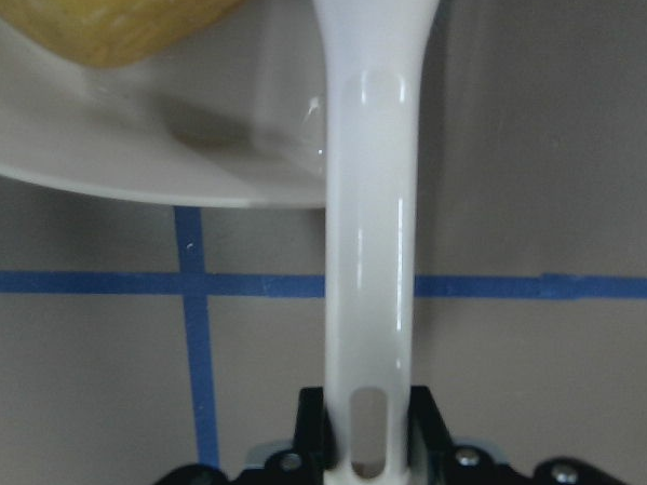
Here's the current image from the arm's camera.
Pixel <176, 12> vs pixel <89, 442>: is the first one farther from the camera? Answer: nope
Range to pixel <250, 374> in centimetres? Just the number. Answer: 21.9
Need depth of pixel <115, 291> from the camera. Report lengths in centimetres. Just the number. Answer: 20.6
What's the z-distance of pixel <215, 142> from the camera in centimetres? Just the number. Answer: 18.2
